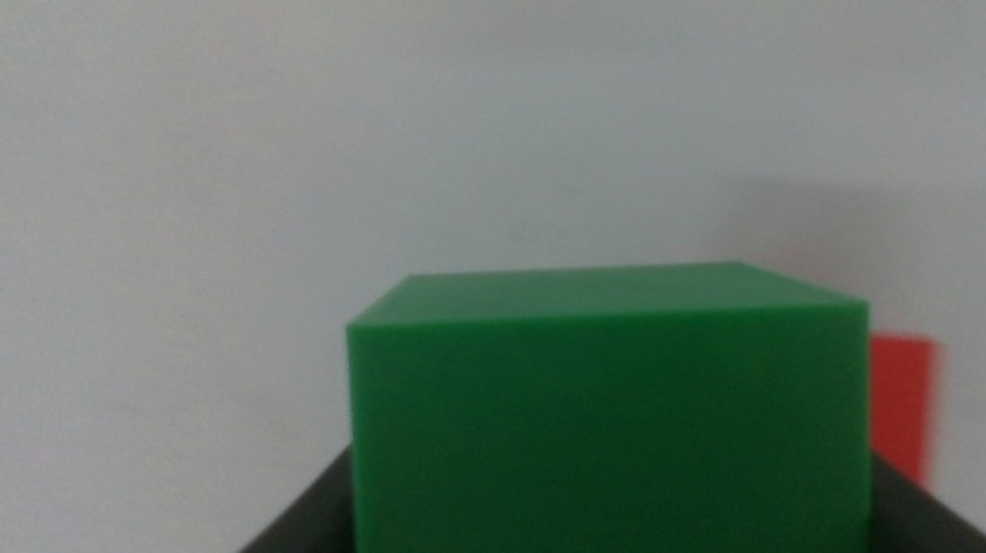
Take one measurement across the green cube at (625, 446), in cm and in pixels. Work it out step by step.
Real size ≈ 5.9 cm
Edges: (354, 446), (867, 446)
Apparent size = 867 - 354 = 513 px
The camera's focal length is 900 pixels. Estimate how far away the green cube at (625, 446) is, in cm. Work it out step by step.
Distance = focal length · real size / apparent size = 900 · 5.9 / 513 = 10.4 cm
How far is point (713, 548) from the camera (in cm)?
10.4
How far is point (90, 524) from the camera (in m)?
0.238
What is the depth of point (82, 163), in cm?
24.3
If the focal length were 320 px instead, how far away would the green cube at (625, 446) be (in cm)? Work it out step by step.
Distance = focal length · real size / apparent size = 320 · 5.9 / 513 = 3.7 cm
